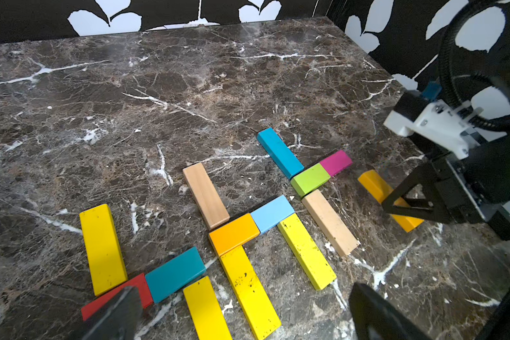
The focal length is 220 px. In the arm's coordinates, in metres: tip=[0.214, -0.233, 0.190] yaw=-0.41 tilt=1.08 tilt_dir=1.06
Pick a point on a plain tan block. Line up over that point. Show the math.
Plain tan block: pixel (206, 195)
Spot straight below the gripper: (212, 314)
Gap right in the image ≈ -0.019 m
Gap up in the image ≈ 0.128 m
Image right, in the arm's axes = (cos(yaw), sin(yaw)) = (cos(-0.41), sin(-0.41)) = (0.917, -0.399)
Image up, in the arm's axes = (-sin(yaw), cos(yaw)) = (0.399, 0.917)
Move = gap right × image right + gap up × image up = -0.019 × (0.917, -0.399) + 0.128 × (0.399, 0.917) = (0.034, 0.125) m
New position = tip + move = (0.214, -0.233) + (0.034, 0.125) = (0.248, -0.108) m
Distance to move = √(0.034² + 0.125²) = 0.130 m
Lined up before the move (within 0.02 m)? 0.130 ≥ 0.02, so no
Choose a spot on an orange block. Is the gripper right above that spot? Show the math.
Orange block: pixel (234, 233)
Spot straight below the gripper: (212, 314)
Gap right in the image ≈ 0.021 m
Gap up in the image ≈ 0.081 m
Image right, in the arm's axes = (cos(yaw), sin(yaw)) = (cos(-0.41), sin(-0.41)) = (0.917, -0.399)
Image up, in the arm's axes = (-sin(yaw), cos(yaw)) = (0.399, 0.917)
Move = gap right × image right + gap up × image up = 0.021 × (0.917, -0.399) + 0.081 × (0.399, 0.917) = (0.052, 0.066) m
New position = tip + move = (0.214, -0.233) + (0.052, 0.066) = (0.266, -0.167) m
Distance to move = √(0.052² + 0.066²) = 0.084 m
Lined up (within 0.02 m)? 0.084 ≥ 0.02, so no
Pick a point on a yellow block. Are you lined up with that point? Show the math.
Yellow block: pixel (104, 247)
Spot straight below the gripper: (212, 314)
Gap right in the image ≈ -0.123 m
Gap up in the image ≈ 0.058 m
Image right, in the arm's axes = (cos(yaw), sin(yaw)) = (cos(-0.41), sin(-0.41)) = (0.917, -0.399)
Image up, in the arm's axes = (-sin(yaw), cos(yaw)) = (0.399, 0.917)
Move = gap right × image right + gap up × image up = -0.123 × (0.917, -0.399) + 0.058 × (0.399, 0.917) = (-0.090, 0.102) m
New position = tip + move = (0.214, -0.233) + (-0.090, 0.102) = (0.124, -0.131) m
Distance to move = √((-0.090)² + 0.102²) = 0.136 m
Lined up (within 0.02 m)? 0.136 ≥ 0.02, so no
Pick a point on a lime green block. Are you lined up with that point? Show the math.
Lime green block: pixel (309, 178)
Spot straight below the gripper: (212, 314)
Gap right in the image ≈ 0.138 m
Gap up in the image ≈ 0.170 m
Image right, in the arm's axes = (cos(yaw), sin(yaw)) = (cos(-0.41), sin(-0.41)) = (0.917, -0.399)
Image up, in the arm's axes = (-sin(yaw), cos(yaw)) = (0.399, 0.917)
Move = gap right × image right + gap up × image up = 0.138 × (0.917, -0.399) + 0.170 × (0.399, 0.917) = (0.194, 0.101) m
New position = tip + move = (0.214, -0.233) + (0.194, 0.101) = (0.408, -0.132) m
Distance to move = √(0.194² + 0.101²) = 0.219 m
Lined up (within 0.02 m)? 0.219 ≥ 0.02, so no
